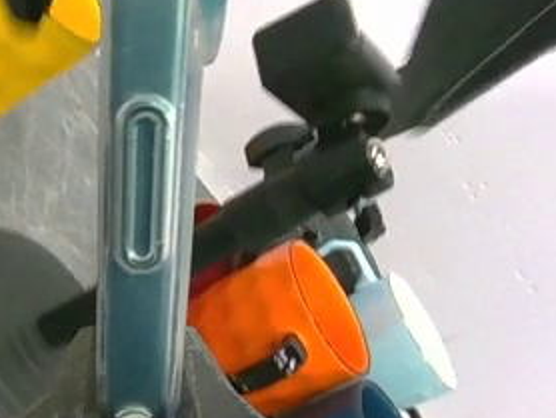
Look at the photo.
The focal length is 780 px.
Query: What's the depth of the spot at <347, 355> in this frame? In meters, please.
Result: 0.469 meters
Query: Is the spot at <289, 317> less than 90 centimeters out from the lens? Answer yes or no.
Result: Yes
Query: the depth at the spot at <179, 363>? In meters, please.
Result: 0.095 meters
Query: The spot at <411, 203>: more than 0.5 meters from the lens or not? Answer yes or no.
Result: Yes
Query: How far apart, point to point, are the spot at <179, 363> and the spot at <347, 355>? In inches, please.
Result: 15.1 inches
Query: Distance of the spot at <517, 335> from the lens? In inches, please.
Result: 32.0 inches
